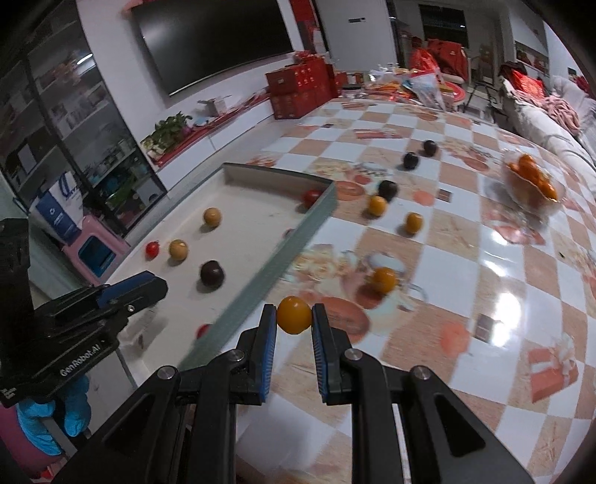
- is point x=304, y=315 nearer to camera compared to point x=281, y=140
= yes
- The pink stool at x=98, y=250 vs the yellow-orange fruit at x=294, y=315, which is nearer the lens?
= yellow-orange fruit
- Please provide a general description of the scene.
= A black gripper holds a small yellow-orange round item above a table with a checkered, patterned covering. A shallow tray and a clear bowl containing similar items rest on the table, with further dark and orange ones scattered between them. The background shows a living area with a wall-mounted screen, a glass-fronted cabinet and red boxes.
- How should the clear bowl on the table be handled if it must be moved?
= It should be supported with a steady hold and kept level so that the round items inside do not spill.
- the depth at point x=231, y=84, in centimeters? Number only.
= 182.5
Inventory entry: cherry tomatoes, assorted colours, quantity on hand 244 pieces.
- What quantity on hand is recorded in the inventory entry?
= 244 pieces
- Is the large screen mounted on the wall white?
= No, the wall-mounted screen is black.
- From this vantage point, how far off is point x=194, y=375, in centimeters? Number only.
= 7.1
